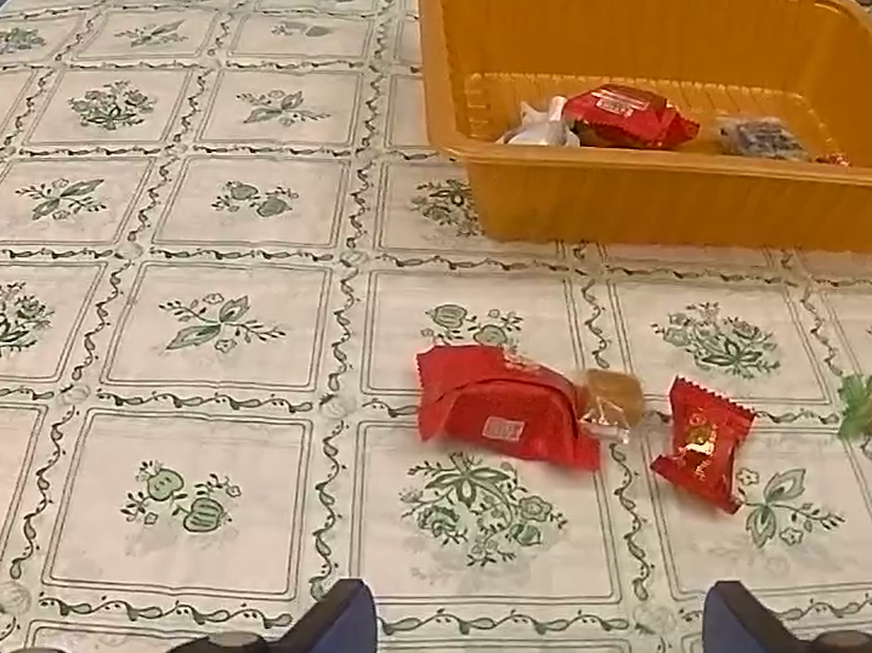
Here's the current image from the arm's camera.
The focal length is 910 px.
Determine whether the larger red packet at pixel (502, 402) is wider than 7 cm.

no

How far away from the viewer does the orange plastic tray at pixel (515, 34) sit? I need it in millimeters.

492 mm

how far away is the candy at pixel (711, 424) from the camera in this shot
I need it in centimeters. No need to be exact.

31 cm

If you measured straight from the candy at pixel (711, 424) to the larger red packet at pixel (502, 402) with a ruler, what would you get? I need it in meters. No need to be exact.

0.07 m

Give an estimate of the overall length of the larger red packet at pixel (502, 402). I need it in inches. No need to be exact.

2 in

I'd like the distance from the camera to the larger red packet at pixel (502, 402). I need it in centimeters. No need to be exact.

30 cm

